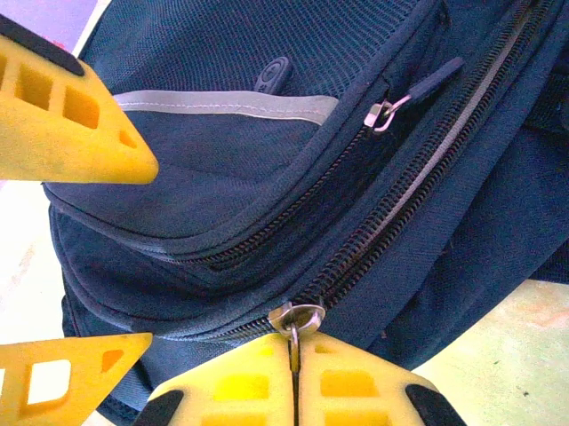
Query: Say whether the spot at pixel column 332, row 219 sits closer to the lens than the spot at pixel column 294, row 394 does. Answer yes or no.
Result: no
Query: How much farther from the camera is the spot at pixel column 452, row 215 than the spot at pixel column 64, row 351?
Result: 1.1 inches
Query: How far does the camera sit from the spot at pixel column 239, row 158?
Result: 4.2 inches
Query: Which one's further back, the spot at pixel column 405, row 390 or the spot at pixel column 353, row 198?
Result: the spot at pixel column 353, row 198
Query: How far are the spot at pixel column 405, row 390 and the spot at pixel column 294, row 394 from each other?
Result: 0.8 inches
